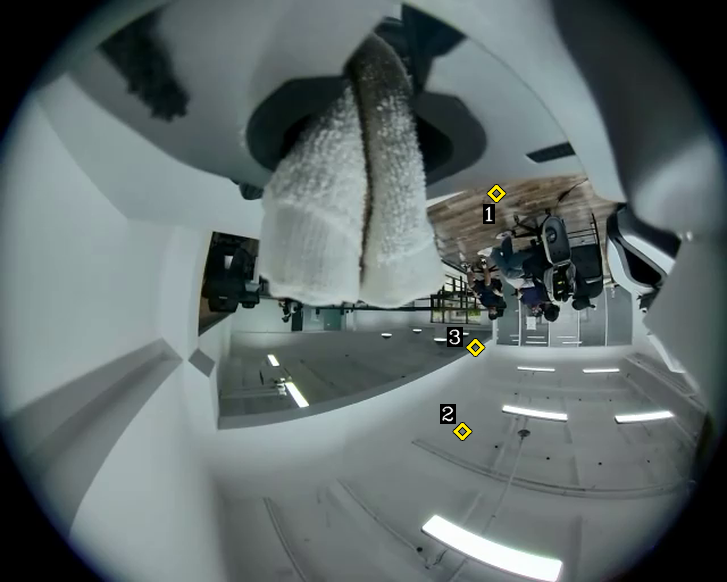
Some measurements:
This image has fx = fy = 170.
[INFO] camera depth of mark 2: 2.7 m
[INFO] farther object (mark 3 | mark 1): mark 3
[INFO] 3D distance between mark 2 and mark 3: 2.5 m
